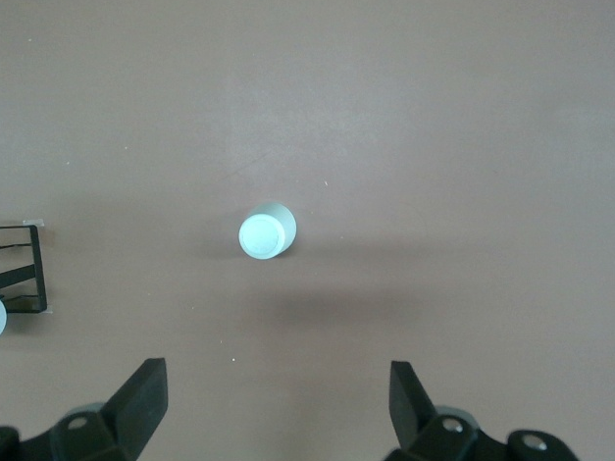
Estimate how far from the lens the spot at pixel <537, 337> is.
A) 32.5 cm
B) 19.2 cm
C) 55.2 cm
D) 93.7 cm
C)
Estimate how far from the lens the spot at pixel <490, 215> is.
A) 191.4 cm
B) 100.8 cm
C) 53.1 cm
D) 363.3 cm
C)
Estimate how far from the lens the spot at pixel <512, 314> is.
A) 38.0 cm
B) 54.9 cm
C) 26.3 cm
B)
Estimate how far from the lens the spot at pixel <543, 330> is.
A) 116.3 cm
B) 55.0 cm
B)
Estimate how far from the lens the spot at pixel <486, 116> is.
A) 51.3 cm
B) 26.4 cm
A)
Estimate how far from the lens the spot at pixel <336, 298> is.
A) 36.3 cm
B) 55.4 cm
B)
